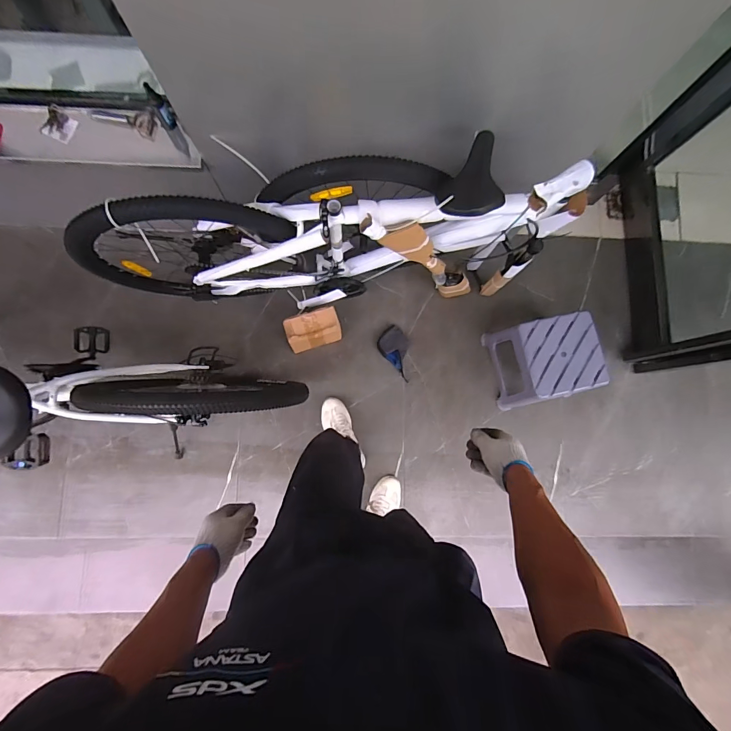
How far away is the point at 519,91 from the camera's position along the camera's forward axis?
1.050m

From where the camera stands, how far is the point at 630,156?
4.631 ft

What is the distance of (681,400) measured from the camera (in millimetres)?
1478

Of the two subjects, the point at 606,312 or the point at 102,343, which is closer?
the point at 102,343

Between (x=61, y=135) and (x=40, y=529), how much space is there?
129.3 centimetres

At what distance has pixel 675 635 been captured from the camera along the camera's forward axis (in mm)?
1633

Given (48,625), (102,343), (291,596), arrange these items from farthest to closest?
1. (48,625)
2. (102,343)
3. (291,596)

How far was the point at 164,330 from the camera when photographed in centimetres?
137.0

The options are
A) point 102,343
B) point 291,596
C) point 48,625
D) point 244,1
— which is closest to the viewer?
point 291,596

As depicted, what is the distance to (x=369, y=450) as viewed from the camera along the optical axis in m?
1.413

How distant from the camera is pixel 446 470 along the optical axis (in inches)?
55.38

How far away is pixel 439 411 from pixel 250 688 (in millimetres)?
1262

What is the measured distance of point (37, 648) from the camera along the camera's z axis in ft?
4.810

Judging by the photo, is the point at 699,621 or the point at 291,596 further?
the point at 699,621

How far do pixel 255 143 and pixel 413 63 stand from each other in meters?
0.453

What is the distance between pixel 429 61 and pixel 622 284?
111.2cm

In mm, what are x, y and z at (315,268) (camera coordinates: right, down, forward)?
(-164, -319, 1281)

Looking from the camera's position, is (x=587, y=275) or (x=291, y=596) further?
(x=587, y=275)

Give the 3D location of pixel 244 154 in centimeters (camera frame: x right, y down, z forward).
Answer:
(-32.4, -56.4, 103.9)

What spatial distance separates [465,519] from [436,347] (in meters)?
0.632

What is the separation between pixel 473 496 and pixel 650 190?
129.1 cm

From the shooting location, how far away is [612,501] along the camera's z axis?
144.3 cm

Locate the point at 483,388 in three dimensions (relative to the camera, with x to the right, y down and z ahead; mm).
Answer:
(443, 85, 1465)
